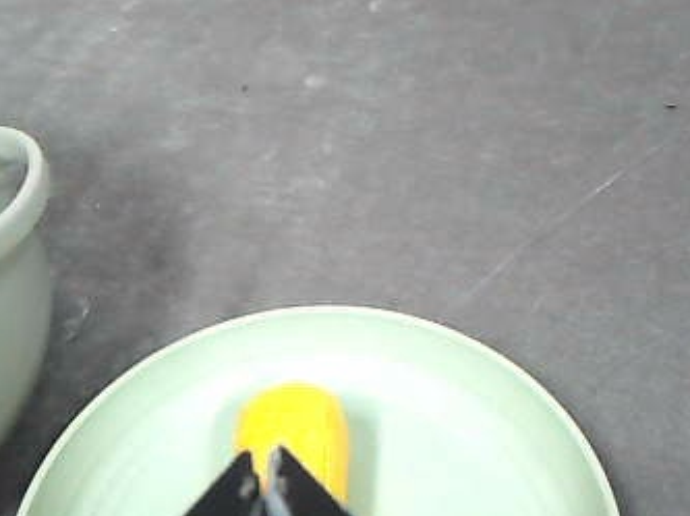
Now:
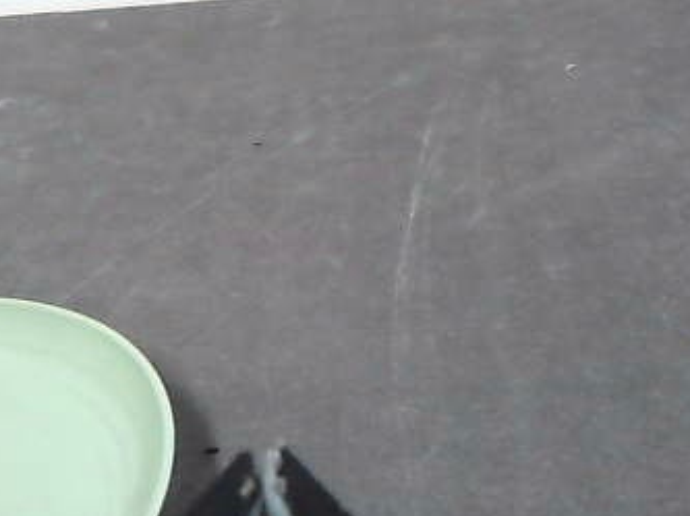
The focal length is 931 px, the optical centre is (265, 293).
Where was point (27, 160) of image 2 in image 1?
[411, 95]
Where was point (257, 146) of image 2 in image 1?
[671, 109]
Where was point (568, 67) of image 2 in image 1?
out of view
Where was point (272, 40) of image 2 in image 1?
out of view
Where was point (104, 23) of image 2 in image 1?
out of view
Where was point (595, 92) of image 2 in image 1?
out of view
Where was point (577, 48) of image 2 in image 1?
out of view
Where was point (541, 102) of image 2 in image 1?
out of view
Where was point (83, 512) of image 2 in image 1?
out of view
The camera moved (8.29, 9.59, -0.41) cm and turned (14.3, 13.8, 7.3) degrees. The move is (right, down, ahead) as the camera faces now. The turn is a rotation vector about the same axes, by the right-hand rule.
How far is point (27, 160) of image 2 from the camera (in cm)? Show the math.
In image 1: (411, 95)
Lens distortion: small
Without the rotation = (411, 95) rotated by (-14.3, -13.8, -7.3) degrees = (173, 329)
Shift in y = 329 - 160 = 169 px
Pixels from centre = 329 - 293 = 36 px
Depth = (focal length * move down - pixels from centre * move ahead) / shift = (931 * 9.59 - 36 * (-0.41)) / 169 = (8928.29 - (-14.76)) / 169 = 8943.05 / 169 = 52.9 cm
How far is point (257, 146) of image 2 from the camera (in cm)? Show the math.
In image 1: (671, 109)
Lens distortion: small
Without the rotation = (671, 109) rotated by (-14.3, -13.8, -7.3) degrees = (409, 317)
Shift in y = 317 - 146 = 171 px
Pixels from centre = 317 - 293 = 24 px
Depth = (focal length * move down - pixels from centre * move ahead) / shift = (931 * 9.59 - 24 * (-0.41)) / 171 = (8928.29 - (-9.84)) / 171 = 8938.13 / 171 = 52.3 cm
